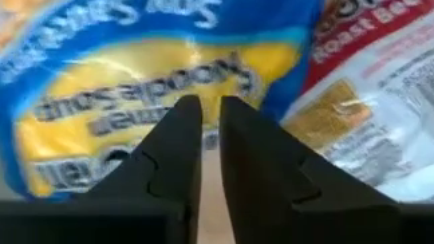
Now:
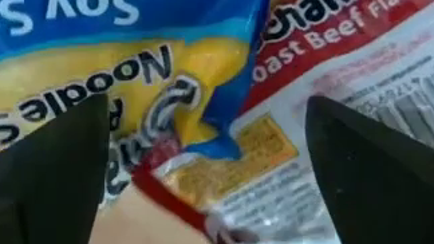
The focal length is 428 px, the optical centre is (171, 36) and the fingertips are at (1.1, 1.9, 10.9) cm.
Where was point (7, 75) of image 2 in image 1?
[115, 55]
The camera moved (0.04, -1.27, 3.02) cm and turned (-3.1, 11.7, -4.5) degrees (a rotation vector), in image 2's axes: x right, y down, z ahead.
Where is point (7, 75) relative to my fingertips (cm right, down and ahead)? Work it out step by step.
In image 1: (115, 55)
Lens distortion: small
With the camera's turn undone = (115, 55) rotated by (3.1, -11.7, 4.5) degrees = (22, 24)
Disparity in y = 24 − 75 = -51 px
Pixels from centre = 24 − 36 = -12 px
Depth = (focal length × move down − pixels from centre × move ahead) ÷ disparity = (428 × (-1.27) − (-12) × 3.02) ÷ (-51) = (-543.56 − (-36.24)) ÷ (-51) = -507.32 ÷ (-51) = 9.9 cm
Right of the camera = (x − centre x) × depth ÷ focal length = (7 − 171) × 9.9 ÷ 428 = -3.8 cm
Down from the camera = (y − centre y) × depth ÷ focal length = (75 − 36) × 9.9 ÷ 428 = 0.9 cm
Offset = (right, down, depth) − fingertips = (-3.8, 0.9, 9.9) − (1.1, 1.9, 10.9) = (-4.9, -1.0, -1.0) cm
Between the fingers? maybe
